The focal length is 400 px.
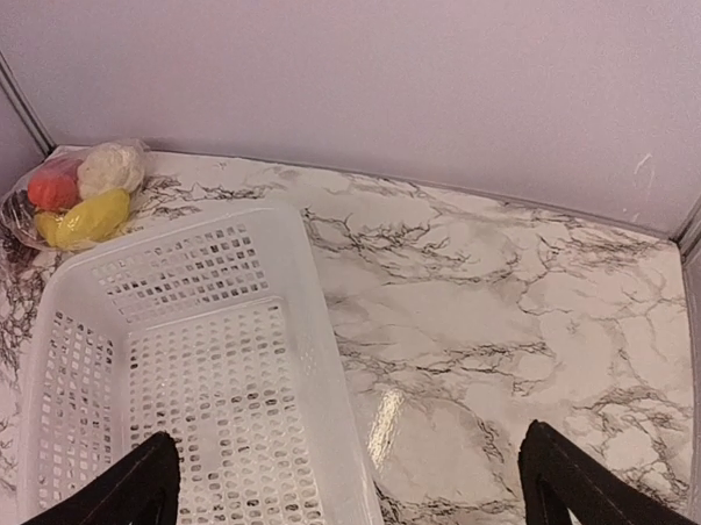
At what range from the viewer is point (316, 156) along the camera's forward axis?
523 mm

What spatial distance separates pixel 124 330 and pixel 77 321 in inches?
2.52

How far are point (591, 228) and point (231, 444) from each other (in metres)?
0.44

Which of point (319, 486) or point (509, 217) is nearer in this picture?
point (319, 486)

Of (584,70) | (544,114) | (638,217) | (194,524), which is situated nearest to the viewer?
(194,524)

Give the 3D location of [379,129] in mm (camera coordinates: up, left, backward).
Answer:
(158, -35, -460)

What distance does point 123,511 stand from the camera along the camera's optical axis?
6.2cm

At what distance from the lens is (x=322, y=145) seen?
50.6 cm

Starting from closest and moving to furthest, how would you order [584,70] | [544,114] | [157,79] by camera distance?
[584,70] → [544,114] → [157,79]

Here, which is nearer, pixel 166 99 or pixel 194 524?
pixel 194 524

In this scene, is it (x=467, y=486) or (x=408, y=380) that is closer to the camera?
(x=467, y=486)

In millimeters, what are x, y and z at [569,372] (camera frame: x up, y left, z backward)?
(-101, -201, -323)

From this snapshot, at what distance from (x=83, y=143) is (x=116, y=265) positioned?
53.1cm

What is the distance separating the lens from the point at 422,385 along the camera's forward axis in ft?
1.10

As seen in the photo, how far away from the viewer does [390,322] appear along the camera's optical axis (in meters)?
0.37

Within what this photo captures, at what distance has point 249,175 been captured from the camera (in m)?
0.52

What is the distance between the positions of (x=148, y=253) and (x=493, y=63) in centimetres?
37.8

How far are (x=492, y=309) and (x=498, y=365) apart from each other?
58 mm

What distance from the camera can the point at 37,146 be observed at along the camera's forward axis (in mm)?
688

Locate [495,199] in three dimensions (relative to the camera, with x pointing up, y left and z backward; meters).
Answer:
(0.076, -0.175, -0.457)

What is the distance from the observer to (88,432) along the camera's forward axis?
0.939 feet

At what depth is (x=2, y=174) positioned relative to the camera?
61.6 cm

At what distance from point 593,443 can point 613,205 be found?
0.29 metres
